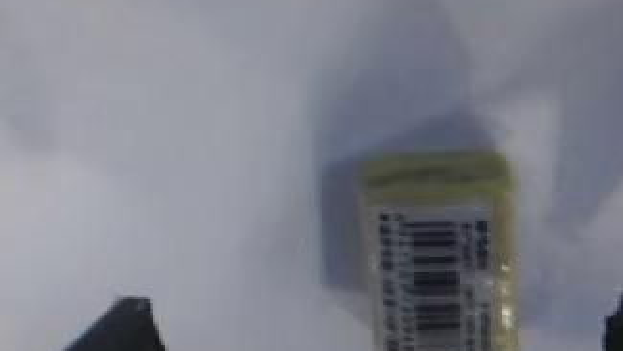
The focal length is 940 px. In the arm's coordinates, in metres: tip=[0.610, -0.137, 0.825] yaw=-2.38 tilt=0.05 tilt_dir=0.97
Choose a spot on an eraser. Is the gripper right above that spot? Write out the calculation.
Eraser: pixel (438, 261)
Going straight down, the gripper lands at: (382, 252)
Offset right in the image ~ 0.009 m
Offset up in the image ~ -0.001 m
Image right, in the arm's axes = (cos(yaw), sin(yaw)) = (cos(-2.38), sin(-2.38)) = (-0.724, -0.690)
Image up, in the arm's axes = (-sin(yaw), cos(yaw)) = (0.690, -0.724)
Move = offset right * image right + offset up * image up = 0.009 * (-0.724, -0.690) + (-0.001) * (0.690, -0.724) = (-0.007, -0.005) m
New position = tip + move = (0.610, -0.137) + (-0.007, -0.005) = (0.603, -0.142) m
Length of the move = sqrt((-0.007)**2 + (-0.005)**2) = 0.009 m
Lined up (within 0.02 m)? 0.009 < 0.02, so yes
